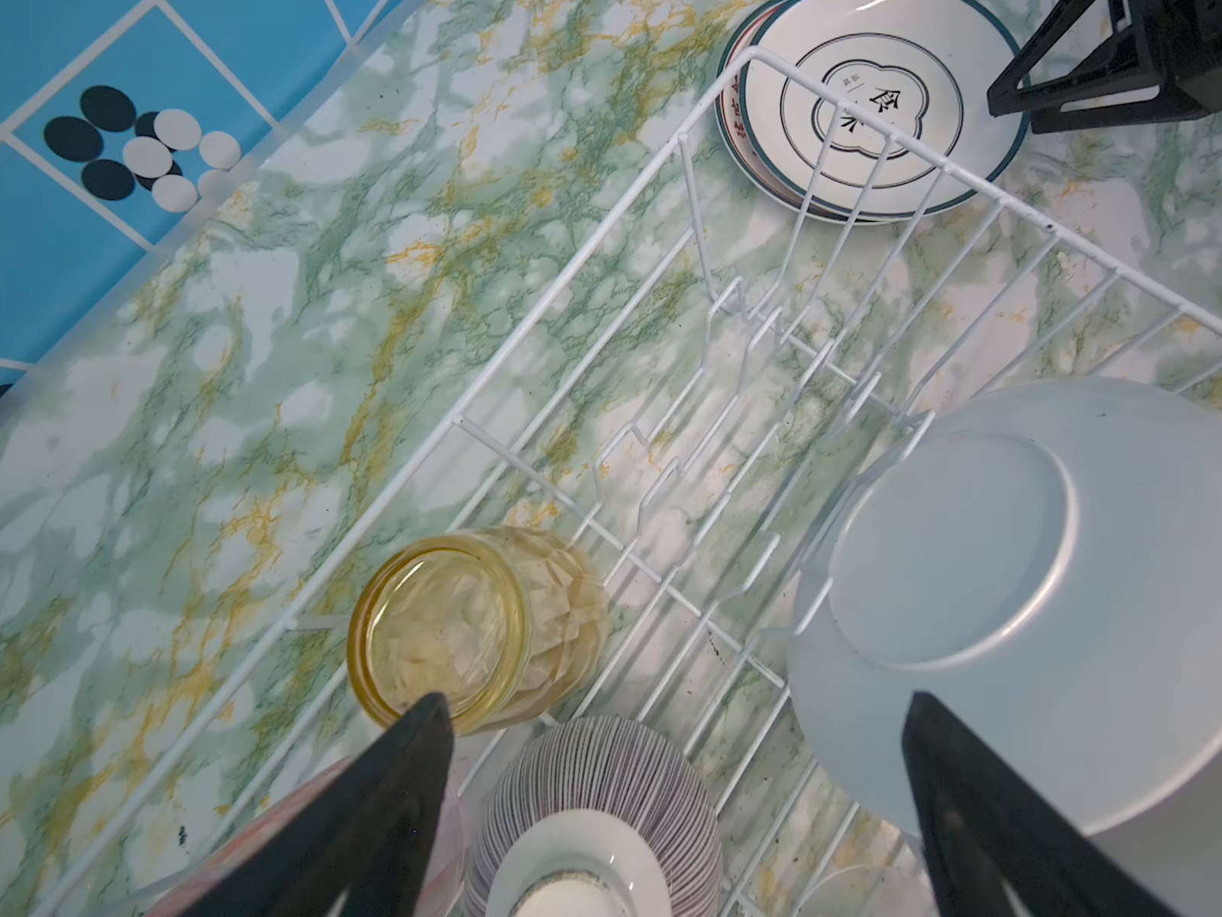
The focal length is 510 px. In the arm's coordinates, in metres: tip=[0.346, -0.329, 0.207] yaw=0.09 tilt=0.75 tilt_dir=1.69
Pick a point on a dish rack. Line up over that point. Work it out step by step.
Dish rack: at (777, 360)
Spot straight below the gripper: (680, 632)
Gap right in the image ~ 0.061 m
Gap up in the image ~ 0.146 m
Image right, in the arm's axes = (cos(yaw), sin(yaw)) = (cos(0.09), sin(0.09)) = (0.996, 0.090)
Image up, in the arm's axes = (-sin(yaw), cos(yaw)) = (-0.090, 0.996)
Move = gap right * image right + gap up * image up = 0.061 * (0.996, 0.090) + 0.146 * (-0.090, 0.996) = (0.048, 0.151) m
Goal = tip + move = (0.346, -0.329) + (0.048, 0.151) = (0.394, -0.178) m
Length of the move = sqrt(0.048**2 + 0.151**2) = 0.158 m
Already lined up (within 0.02 m)? 0.158 >= 0.02, so no
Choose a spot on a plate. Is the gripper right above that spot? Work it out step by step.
Plate: at (1057, 564)
Spot straight below the gripper: (680, 632)
Gap right in the image ~ 0.115 m
Gap up in the image ~ 0.027 m
Image right, in the arm's axes = (cos(yaw), sin(yaw)) = (cos(0.09), sin(0.09)) = (0.996, 0.090)
Image up, in the arm's axes = (-sin(yaw), cos(yaw)) = (-0.090, 0.996)
Move = gap right * image right + gap up * image up = 0.115 * (0.996, 0.090) + 0.027 * (-0.090, 0.996) = (0.112, 0.037) m
Goal = tip + move = (0.346, -0.329) + (0.112, 0.037) = (0.458, -0.292) m
Length of the move = sqrt(0.112**2 + 0.037**2) = 0.118 m
Lined up (within 0.02 m)? 0.118 >= 0.02, so no
